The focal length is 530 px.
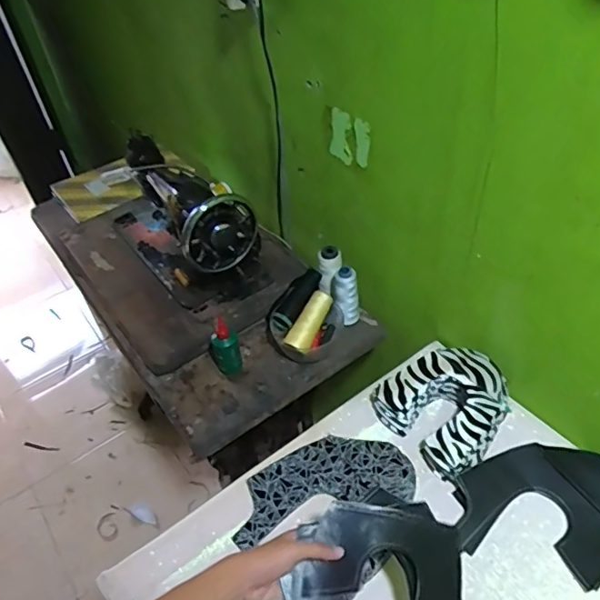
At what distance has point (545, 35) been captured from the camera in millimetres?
520

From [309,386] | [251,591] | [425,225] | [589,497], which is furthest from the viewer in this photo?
[309,386]

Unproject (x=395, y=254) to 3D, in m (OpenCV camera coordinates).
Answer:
(0.163, -0.077, 0.915)

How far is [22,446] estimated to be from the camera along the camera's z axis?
166.3cm

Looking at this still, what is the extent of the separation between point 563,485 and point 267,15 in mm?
804

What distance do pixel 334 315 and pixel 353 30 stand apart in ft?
1.415

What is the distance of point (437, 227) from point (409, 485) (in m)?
0.363

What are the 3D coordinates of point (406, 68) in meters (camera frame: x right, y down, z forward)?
(0.134, -0.291, 0.689)

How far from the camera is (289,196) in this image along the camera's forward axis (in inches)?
42.04

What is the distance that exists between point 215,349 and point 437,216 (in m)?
0.399

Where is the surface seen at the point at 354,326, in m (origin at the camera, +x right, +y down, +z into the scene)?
(0.094, 0.047, 0.933)

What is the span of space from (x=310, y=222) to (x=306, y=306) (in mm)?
241

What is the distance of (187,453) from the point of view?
5.198ft

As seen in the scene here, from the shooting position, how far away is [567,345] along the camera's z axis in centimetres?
67.9

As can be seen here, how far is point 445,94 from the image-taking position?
658 mm

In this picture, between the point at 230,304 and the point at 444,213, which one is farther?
the point at 230,304

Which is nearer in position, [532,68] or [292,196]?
[532,68]

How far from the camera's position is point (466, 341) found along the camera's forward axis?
85.8 cm

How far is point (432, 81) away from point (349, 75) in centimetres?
16.7

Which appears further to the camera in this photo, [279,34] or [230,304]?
[230,304]

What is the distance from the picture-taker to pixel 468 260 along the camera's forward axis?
2.506ft

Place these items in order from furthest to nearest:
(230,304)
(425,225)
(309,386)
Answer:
(230,304) → (309,386) → (425,225)

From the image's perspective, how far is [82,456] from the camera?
1.632 meters
